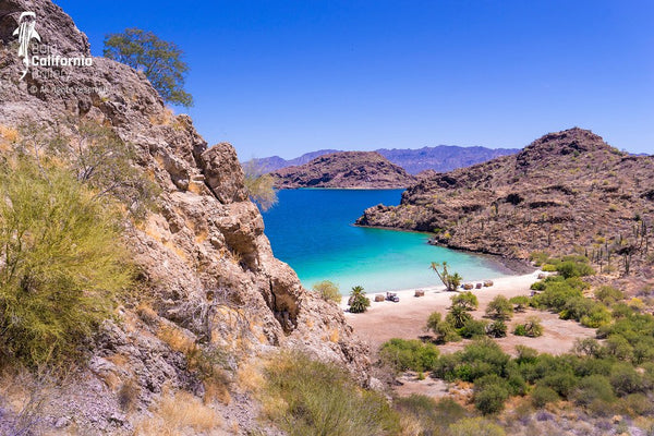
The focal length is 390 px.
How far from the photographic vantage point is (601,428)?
15469 millimetres

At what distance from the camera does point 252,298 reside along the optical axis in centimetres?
1092

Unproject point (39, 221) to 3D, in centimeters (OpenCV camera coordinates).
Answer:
(-396, 5, 532)

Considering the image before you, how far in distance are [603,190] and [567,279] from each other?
46201 mm

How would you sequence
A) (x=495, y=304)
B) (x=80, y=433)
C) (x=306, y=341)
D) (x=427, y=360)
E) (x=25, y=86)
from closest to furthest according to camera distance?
1. (x=80, y=433)
2. (x=25, y=86)
3. (x=306, y=341)
4. (x=427, y=360)
5. (x=495, y=304)

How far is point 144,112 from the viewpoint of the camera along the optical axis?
40.8ft

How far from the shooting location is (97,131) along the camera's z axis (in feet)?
30.5

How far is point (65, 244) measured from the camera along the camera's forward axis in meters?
5.40

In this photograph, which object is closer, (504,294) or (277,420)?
(277,420)

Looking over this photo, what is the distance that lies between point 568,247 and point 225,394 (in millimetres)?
68835

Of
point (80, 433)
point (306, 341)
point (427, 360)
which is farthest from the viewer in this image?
point (427, 360)

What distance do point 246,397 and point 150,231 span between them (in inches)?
169

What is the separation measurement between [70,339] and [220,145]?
8925 millimetres

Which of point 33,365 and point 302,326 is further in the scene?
point 302,326

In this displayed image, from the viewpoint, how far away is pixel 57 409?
506 centimetres

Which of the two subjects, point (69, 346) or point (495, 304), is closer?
point (69, 346)

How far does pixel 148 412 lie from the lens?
20.5ft

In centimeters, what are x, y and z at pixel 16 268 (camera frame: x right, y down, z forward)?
(-417, 68, 519)

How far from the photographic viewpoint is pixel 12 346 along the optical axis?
5.32m

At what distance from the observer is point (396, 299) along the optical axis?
128ft

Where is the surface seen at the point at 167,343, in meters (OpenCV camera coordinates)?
(-3.17, 2.50, 7.65)

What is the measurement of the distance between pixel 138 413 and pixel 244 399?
94.3 inches

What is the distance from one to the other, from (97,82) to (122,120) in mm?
1406
